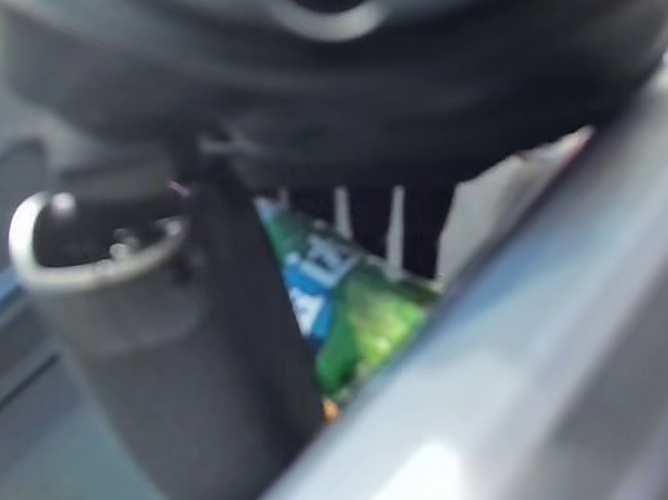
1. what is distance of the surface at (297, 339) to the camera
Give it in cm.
The depth is 7.3 cm.
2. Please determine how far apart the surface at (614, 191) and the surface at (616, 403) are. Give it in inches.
Estimated: 1.6 in.
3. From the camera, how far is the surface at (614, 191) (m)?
I'd say 0.075 m.
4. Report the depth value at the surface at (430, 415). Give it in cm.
Estimated at 6.3 cm.
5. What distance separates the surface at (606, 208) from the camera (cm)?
It's roughly 7.3 cm from the lens.
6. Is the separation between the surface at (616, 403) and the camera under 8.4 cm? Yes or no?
yes
